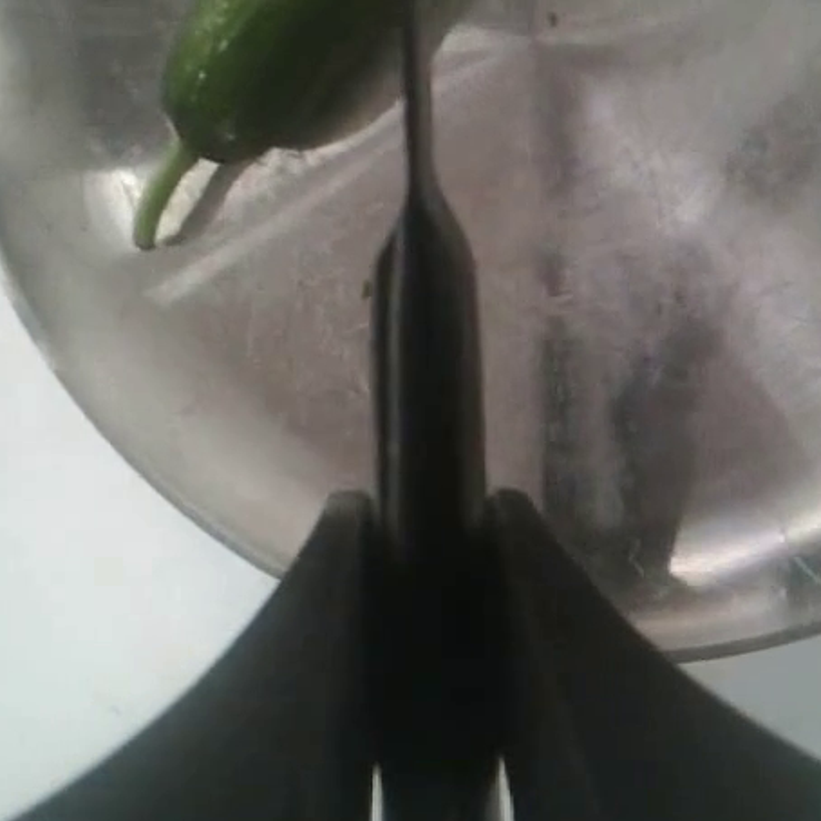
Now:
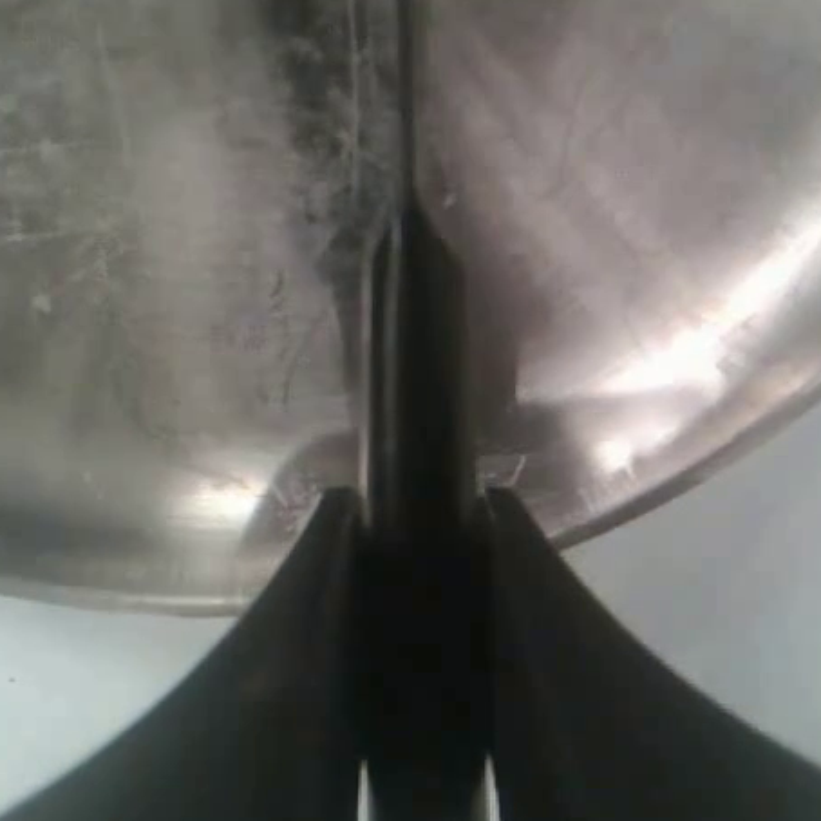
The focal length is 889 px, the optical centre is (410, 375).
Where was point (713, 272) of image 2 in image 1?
out of view
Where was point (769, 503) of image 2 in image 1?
out of view
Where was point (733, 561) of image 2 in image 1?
out of view
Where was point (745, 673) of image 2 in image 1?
out of view
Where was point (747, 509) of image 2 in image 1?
out of view
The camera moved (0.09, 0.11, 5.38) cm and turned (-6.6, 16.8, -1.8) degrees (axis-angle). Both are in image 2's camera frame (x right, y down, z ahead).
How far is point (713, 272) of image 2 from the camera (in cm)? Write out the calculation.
In image 1: out of view, so can't triangulate
Depth ≈ 14.3 cm
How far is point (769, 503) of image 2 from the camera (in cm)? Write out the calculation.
In image 1: out of view, so can't triangulate
Depth ≈ 16.0 cm
